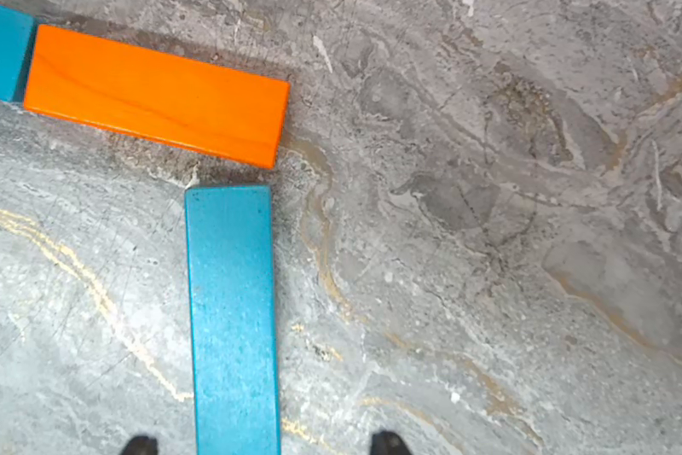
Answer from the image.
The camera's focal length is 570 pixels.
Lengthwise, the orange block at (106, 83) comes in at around 9.1 cm.
